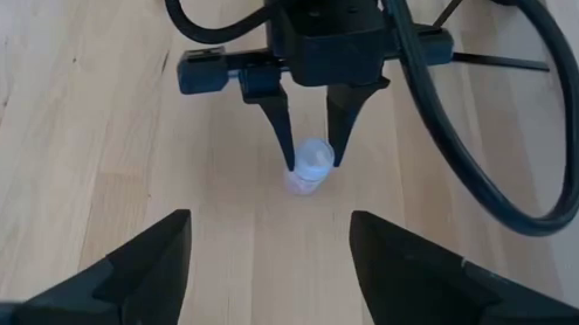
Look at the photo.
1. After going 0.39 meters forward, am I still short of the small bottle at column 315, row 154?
no
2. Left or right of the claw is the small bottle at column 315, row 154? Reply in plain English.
Right, no doubt.
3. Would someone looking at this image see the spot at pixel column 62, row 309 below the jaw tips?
Yes.
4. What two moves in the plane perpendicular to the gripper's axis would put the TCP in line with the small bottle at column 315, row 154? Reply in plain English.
Move 0.050 meters right and 0.039 meters down.
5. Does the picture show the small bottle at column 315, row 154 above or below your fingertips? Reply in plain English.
In the picture, the small bottle at column 315, row 154 is above the fingertips.
